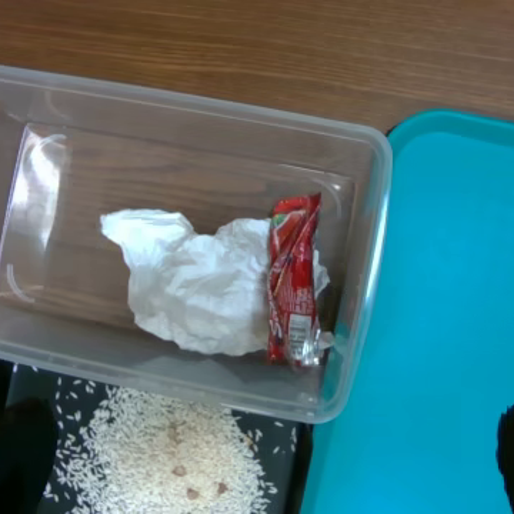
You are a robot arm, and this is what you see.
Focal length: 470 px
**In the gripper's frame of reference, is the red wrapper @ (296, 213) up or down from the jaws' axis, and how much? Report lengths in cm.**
Down by 5.6 centimetres.

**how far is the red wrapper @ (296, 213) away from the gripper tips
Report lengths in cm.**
Roughly 27.3 centimetres.

